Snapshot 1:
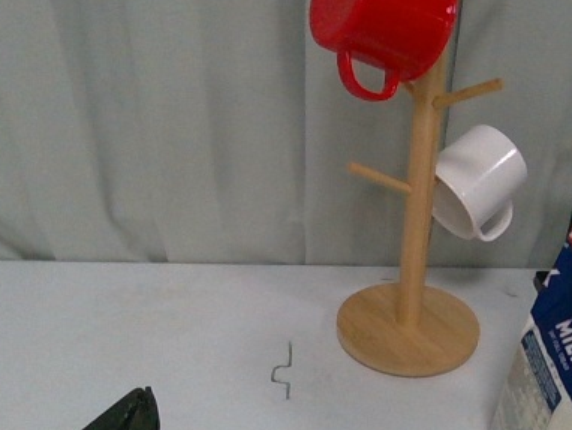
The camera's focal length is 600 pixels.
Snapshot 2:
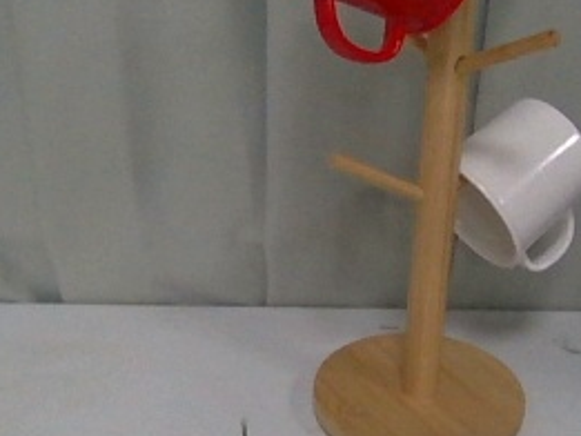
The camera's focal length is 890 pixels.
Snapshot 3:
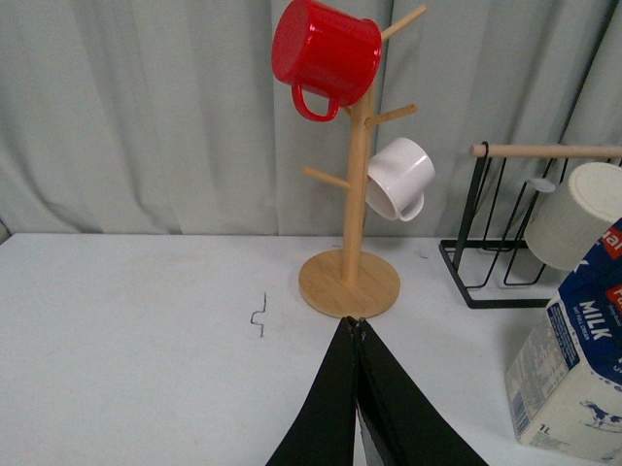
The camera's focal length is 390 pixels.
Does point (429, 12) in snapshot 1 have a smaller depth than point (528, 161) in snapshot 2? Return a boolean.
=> True
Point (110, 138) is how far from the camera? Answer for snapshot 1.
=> 55 centimeters
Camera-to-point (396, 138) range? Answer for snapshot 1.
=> 52 centimeters
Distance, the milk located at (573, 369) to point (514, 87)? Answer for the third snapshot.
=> 33 centimeters
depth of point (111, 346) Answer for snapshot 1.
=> 52 centimeters
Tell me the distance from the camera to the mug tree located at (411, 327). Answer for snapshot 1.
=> 50 centimeters
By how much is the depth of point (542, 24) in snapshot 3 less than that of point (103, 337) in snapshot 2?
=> 19 centimeters
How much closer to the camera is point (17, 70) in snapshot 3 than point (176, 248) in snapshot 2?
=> 17 centimeters
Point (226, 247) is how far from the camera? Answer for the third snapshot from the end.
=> 61 centimeters
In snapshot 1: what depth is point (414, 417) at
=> 43 centimeters
